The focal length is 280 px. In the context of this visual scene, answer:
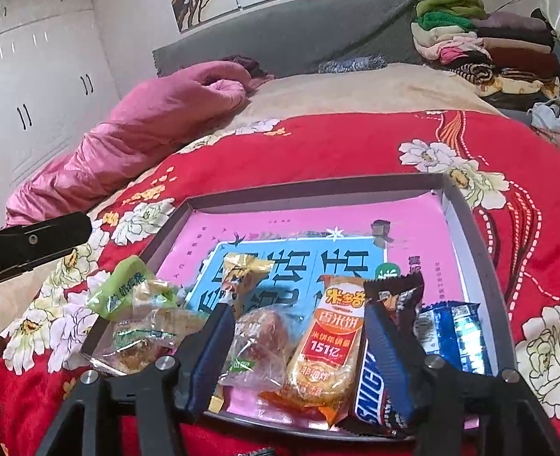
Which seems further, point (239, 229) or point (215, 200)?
point (215, 200)

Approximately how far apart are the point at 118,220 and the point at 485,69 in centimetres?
163.3

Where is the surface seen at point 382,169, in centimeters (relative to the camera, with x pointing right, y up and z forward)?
(13.0, 7.6, 32.8)

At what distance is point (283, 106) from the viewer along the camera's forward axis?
83.0cm

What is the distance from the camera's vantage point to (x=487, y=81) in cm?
95.7

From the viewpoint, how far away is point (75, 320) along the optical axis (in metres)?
0.24

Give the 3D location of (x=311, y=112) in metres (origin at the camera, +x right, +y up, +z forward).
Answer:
(0.077, 0.301, 0.669)

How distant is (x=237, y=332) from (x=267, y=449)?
7.0 cm

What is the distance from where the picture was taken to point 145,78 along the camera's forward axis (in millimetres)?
2156

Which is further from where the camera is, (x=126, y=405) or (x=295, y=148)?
(x=295, y=148)

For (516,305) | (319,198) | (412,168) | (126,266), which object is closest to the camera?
(516,305)

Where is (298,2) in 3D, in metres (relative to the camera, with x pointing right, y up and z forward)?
(0.091, 1.644, 1.501)

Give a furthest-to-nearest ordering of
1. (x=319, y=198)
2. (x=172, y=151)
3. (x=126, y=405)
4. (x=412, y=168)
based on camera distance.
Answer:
(x=172, y=151) → (x=412, y=168) → (x=319, y=198) → (x=126, y=405)

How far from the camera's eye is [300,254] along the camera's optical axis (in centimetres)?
23.7

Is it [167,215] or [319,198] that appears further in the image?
[167,215]

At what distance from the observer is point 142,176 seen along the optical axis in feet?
2.19

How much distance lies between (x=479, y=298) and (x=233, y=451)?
0.18 metres

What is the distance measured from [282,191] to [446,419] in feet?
0.88

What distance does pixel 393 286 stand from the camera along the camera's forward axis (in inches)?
4.97

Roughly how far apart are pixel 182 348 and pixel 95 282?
29.2cm

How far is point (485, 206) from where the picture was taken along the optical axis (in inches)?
8.36

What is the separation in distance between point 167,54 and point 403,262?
2540 mm

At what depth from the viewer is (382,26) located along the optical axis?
1401 mm
